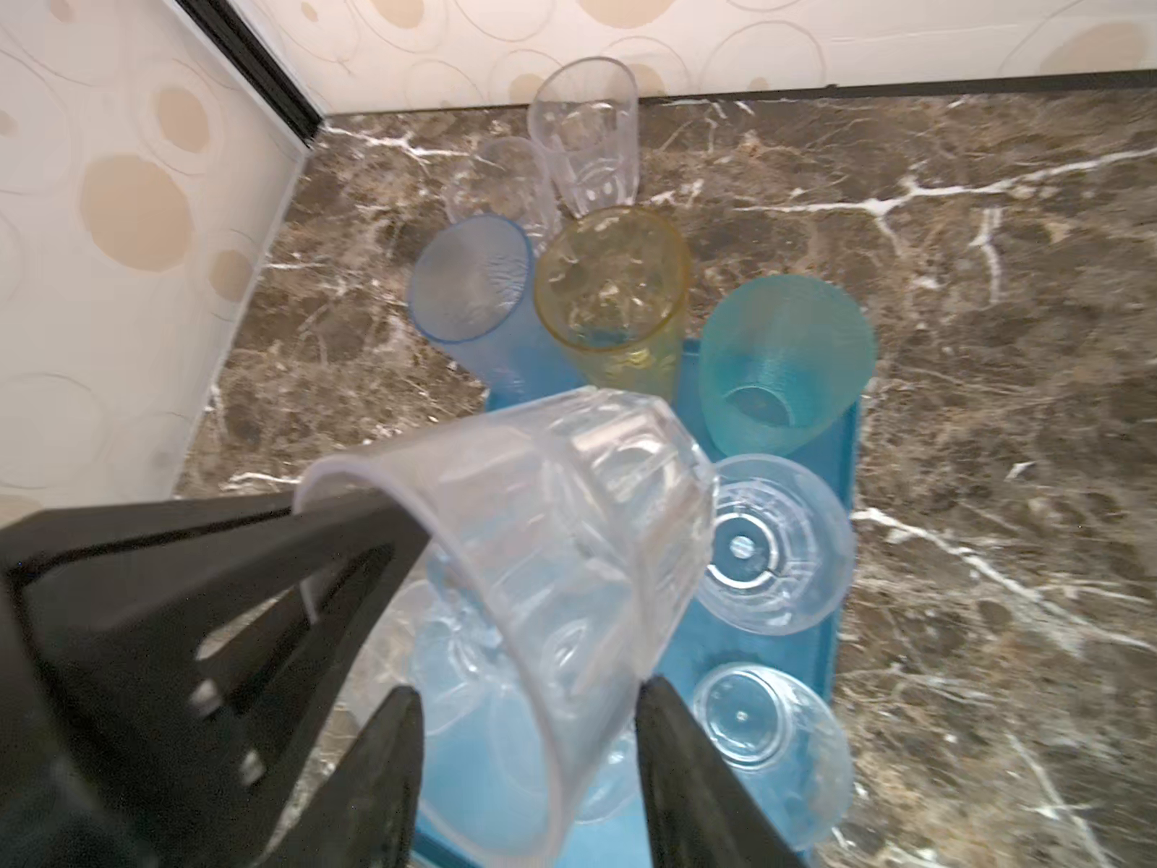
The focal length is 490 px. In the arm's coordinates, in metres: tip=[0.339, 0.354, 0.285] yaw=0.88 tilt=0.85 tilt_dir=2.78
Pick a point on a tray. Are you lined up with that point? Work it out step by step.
Tray: at (706, 643)
Where the gripper would land if it went straight down: (660, 633)
Offset right in the picture ≈ 0.029 m
Offset up in the picture ≈ -0.005 m
Picture right, in the arm's axes = (cos(yaw), sin(yaw)) = (cos(0.88), sin(0.88)) = (0.637, 0.771)
Picture up, in the arm's axes = (-sin(yaw), cos(yaw)) = (-0.771, 0.637)
Move = offset right * picture right + offset up * picture up = 0.029 * (0.637, 0.771) + (-0.005) * (-0.771, 0.637) = (0.022, 0.019) m
Goal = tip + move = (0.339, 0.354) + (0.022, 0.019) = (0.361, 0.373) m
Length of the move = sqrt(0.022^2 + 0.019^2) = 0.029 m
Lined up (within 0.02 m)? 0.029 >= 0.02, so no
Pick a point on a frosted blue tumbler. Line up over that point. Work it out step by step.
Frosted blue tumbler: at (470, 302)
Where the gripper would land if it went straight down: (660, 633)
Offset right in the picture ≈ -0.098 m
Offset up in the picture ≈ 0.200 m
Picture right, in the arm's axes = (cos(yaw), sin(yaw)) = (cos(0.88), sin(0.88)) = (0.637, 0.771)
Picture up, in the arm's axes = (-sin(yaw), cos(yaw)) = (-0.771, 0.637)
Move = offset right * picture right + offset up * picture up = -0.098 * (0.637, 0.771) + 0.200 * (-0.771, 0.637) = (-0.217, 0.052) m
Goal = tip + move = (0.339, 0.354) + (-0.217, 0.052) = (0.122, 0.406) m
Length of the move = sqrt((-0.217)^2 + 0.052^2) = 0.223 m
Lined up already (within 0.02 m)? 0.223 >= 0.02, so no
